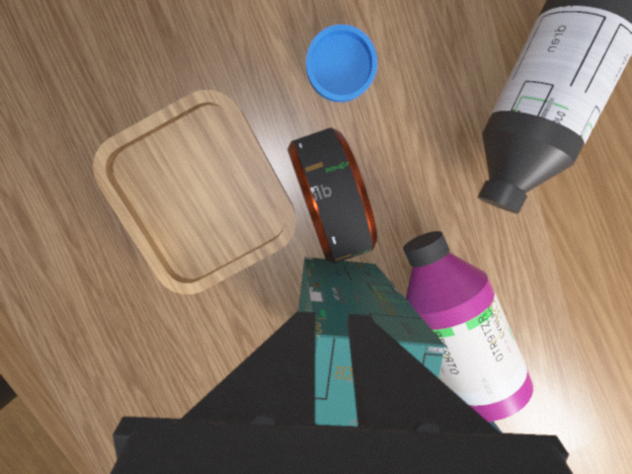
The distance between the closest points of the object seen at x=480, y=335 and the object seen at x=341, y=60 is 0.111 m.
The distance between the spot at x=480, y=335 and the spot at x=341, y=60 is 0.214 m.
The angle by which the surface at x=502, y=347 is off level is 27°.
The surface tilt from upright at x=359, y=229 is 63°.
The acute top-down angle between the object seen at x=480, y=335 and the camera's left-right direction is 64°.
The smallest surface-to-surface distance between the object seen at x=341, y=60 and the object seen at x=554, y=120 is 0.086 m.
